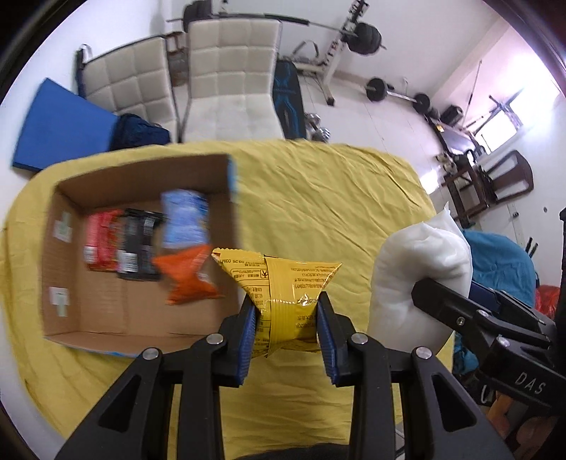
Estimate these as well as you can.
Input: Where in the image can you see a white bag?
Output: (396, 289)
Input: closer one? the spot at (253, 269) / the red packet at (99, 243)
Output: spot at (253, 269)
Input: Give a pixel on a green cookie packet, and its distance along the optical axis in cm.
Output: Not in frame
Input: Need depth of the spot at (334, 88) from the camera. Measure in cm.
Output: 174.0
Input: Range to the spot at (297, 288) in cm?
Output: 11.1
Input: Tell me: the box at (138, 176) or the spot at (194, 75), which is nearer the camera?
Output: box at (138, 176)
